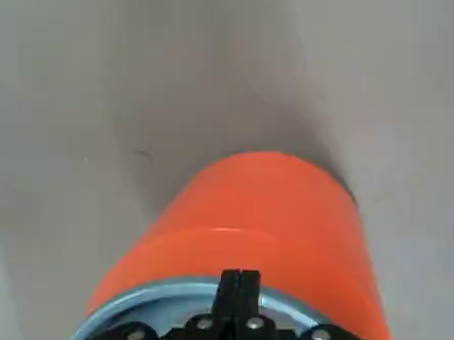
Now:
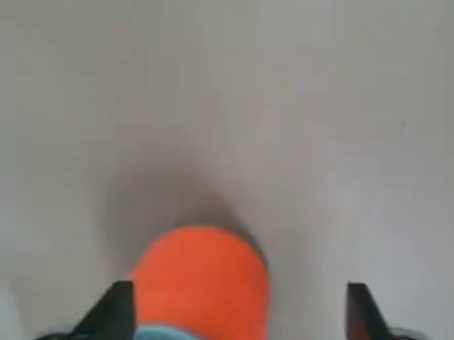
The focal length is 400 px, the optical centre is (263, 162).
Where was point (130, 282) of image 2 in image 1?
on the gripper
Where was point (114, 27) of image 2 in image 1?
out of view
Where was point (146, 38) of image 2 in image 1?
out of view
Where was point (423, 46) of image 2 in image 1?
out of view
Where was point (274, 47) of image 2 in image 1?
out of view
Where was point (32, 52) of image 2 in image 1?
out of view
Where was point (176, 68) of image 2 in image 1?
out of view
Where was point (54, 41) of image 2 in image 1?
out of view
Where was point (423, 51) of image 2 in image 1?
out of view
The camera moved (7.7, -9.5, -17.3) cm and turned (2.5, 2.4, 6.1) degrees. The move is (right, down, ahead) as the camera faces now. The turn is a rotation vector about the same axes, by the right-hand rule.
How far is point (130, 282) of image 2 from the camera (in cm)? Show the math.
In image 1: it moves with the camera, so can't triangulate
Depth by eye ~ 14.2 cm
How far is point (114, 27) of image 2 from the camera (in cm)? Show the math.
In image 1: out of view, so can't triangulate
Depth by eye ~ 50.1 cm
